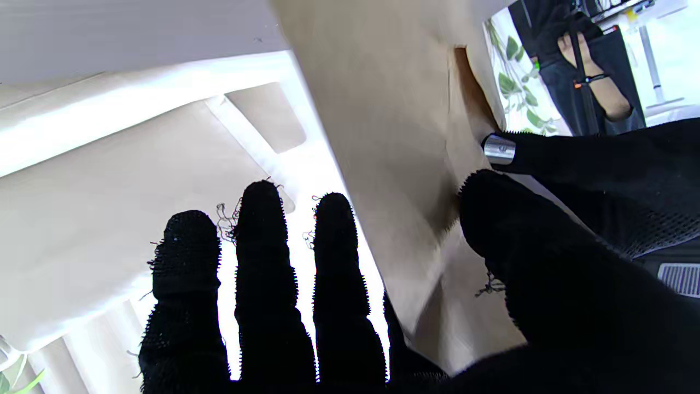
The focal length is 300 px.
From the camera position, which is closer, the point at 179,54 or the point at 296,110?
the point at 179,54

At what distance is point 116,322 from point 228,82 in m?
0.38

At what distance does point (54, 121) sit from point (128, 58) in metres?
0.12

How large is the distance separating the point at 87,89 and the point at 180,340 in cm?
44.5

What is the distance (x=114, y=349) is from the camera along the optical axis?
1.273ft

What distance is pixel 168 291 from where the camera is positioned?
0.297ft

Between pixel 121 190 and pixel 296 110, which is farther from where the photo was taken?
pixel 296 110

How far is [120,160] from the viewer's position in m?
0.41

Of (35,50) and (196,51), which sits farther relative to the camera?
(196,51)

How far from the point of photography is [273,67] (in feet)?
1.72

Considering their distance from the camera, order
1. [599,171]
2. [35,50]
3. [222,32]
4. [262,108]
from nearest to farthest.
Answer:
[599,171], [35,50], [222,32], [262,108]

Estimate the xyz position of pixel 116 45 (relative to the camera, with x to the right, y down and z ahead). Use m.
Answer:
(-0.261, -0.172, 0.338)

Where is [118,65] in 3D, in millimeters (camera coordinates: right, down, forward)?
(-284, -163, 371)

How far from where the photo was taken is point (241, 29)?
0.39 m

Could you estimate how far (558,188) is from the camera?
0.15m

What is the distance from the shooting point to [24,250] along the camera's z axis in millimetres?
360

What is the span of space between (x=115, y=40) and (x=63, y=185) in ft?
0.66

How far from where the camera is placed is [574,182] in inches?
5.68

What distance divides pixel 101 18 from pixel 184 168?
202 mm

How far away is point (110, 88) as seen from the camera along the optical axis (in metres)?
0.39

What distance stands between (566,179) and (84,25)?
428 millimetres

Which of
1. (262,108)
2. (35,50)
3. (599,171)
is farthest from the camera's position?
(262,108)

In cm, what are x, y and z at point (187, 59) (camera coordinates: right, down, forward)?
(-21.8, -19.0, 41.3)
